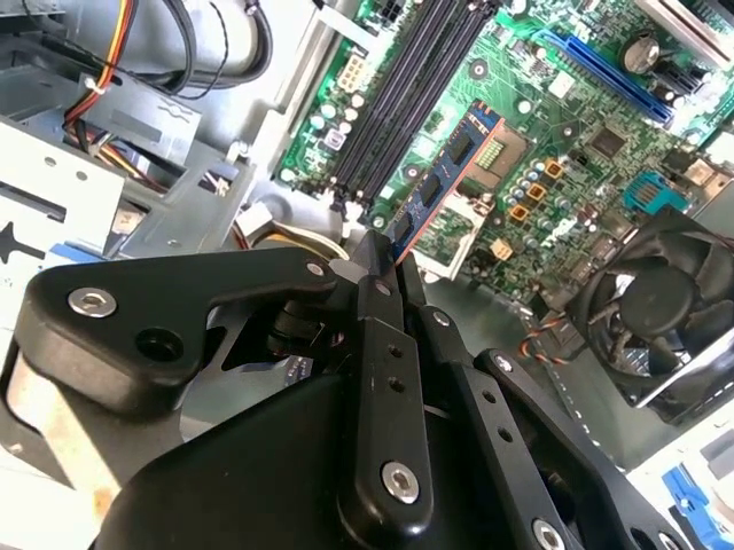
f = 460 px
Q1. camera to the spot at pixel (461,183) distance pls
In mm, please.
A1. I'd say 315 mm.

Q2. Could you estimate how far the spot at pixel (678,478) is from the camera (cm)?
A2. Somewhere near 35.8 cm.

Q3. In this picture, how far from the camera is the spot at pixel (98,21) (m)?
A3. Maybe 0.260 m.

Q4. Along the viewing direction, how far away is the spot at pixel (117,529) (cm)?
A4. The depth is 4.9 cm.

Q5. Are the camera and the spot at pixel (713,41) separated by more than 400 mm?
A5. no

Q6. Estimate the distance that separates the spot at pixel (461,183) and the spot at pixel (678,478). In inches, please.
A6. Around 11.6 in.

